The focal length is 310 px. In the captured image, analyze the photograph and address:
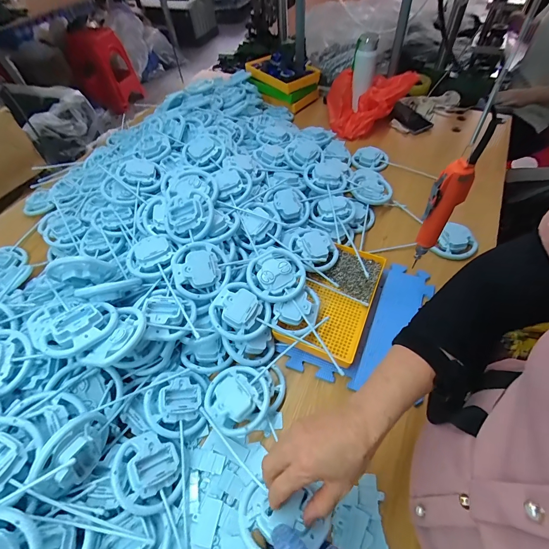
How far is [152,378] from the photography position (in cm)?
52.9

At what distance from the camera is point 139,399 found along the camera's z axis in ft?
1.657

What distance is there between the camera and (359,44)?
1046 mm

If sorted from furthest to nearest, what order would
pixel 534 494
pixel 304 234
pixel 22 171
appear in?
pixel 22 171 → pixel 304 234 → pixel 534 494

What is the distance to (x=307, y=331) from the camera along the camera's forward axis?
543 millimetres

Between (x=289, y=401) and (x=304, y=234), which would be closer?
(x=289, y=401)

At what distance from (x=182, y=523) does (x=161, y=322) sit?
28.1cm

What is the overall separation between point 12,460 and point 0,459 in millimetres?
13

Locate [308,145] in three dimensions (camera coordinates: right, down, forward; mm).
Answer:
(90, -342, 820)

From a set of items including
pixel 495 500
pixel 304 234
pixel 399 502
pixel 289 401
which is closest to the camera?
pixel 495 500

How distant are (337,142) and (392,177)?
0.713ft

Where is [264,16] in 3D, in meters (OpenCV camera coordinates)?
(-0.050, -1.305, 1.565)

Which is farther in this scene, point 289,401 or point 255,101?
point 255,101

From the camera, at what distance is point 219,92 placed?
114.8 centimetres

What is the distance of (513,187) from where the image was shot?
168.4 cm

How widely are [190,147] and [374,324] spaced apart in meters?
0.600

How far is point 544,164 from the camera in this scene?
1727 millimetres

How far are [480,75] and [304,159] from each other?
1315 mm

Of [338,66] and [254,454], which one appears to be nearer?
[254,454]

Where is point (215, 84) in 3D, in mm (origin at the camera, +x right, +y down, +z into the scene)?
(-222, -718, 1168)

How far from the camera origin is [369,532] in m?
0.417

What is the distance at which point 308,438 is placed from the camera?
1.050ft

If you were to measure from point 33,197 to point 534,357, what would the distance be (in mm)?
1170
